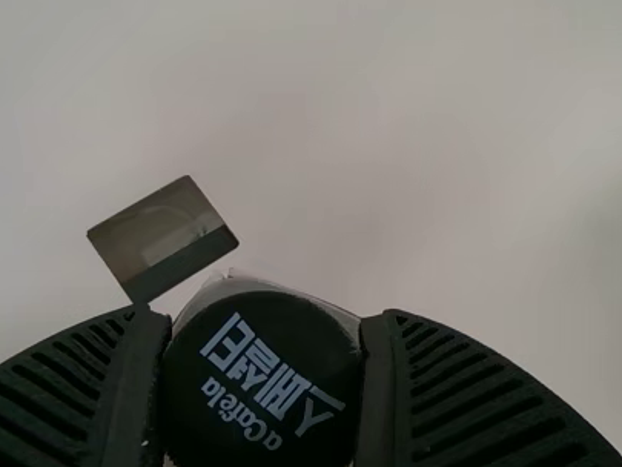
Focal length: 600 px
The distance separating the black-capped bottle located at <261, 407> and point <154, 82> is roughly 28.8 centimeters.
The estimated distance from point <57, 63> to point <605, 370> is 34.4 centimeters.
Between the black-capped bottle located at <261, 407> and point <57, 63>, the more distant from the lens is point <57, 63>.
